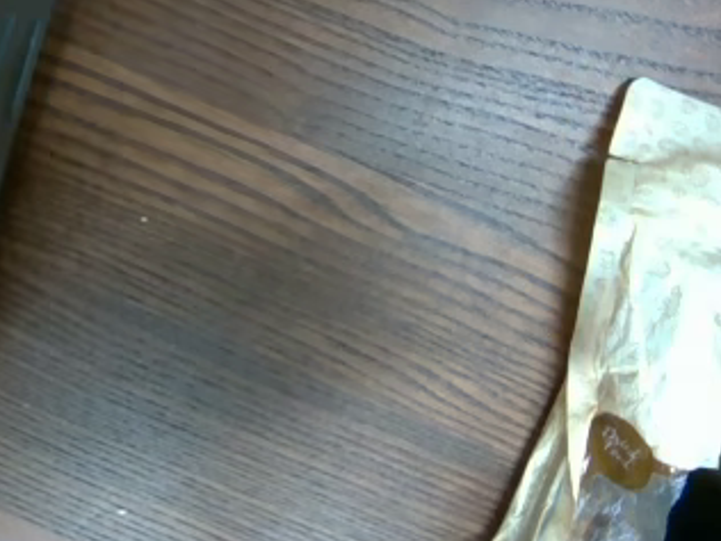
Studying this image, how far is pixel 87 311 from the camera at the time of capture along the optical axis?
0.786ft

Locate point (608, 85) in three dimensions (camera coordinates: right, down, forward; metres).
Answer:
(0.075, -0.057, 0.235)

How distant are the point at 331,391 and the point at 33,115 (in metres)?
0.133

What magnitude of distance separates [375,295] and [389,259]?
1.3 centimetres

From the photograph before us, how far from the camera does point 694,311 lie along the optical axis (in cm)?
22.1

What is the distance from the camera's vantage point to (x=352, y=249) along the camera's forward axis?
24.1cm

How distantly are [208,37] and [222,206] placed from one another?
0.173 feet

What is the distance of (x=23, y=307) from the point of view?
238mm

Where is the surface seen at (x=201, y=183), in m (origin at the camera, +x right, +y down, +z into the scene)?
(-0.051, -0.028, 0.233)

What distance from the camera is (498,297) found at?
24.7 centimetres

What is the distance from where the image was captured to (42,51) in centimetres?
22.0

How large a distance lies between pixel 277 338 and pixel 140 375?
0.159 feet

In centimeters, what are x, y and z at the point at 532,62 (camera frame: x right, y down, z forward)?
(5.2, -6.4, 23.2)

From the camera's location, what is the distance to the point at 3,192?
22.9 cm

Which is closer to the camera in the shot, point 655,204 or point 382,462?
point 655,204

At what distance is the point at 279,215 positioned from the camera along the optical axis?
23.7 centimetres

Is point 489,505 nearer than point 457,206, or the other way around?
point 457,206

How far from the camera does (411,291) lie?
0.245 metres

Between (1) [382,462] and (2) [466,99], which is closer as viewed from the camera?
(2) [466,99]

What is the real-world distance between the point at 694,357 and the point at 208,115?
16.0 cm

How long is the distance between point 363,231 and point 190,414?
86 mm
